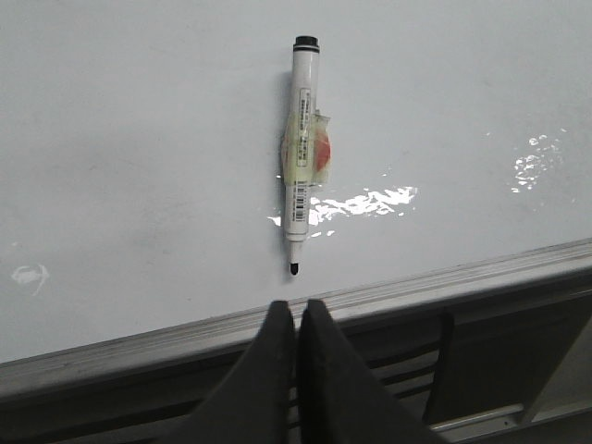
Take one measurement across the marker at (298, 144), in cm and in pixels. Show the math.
True size ≈ 13.6 cm
Opposite edges: (293, 274), (304, 36)
Size in the image = √((304 − 293)² + (274 − 36)²) = 238 px
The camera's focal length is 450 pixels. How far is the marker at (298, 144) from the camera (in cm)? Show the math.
Distance from the camera = focal length × true size ÷ size in the image = 450 × 13.6 ÷ 238 = 25.7 cm
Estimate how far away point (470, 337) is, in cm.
45.0
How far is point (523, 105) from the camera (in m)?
0.302
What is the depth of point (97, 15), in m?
0.268
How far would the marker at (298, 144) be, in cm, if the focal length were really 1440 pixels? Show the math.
Distance from the camera = focal length × true size ÷ size in the image = 1440 × 13.6 ÷ 238 = 82.3 cm
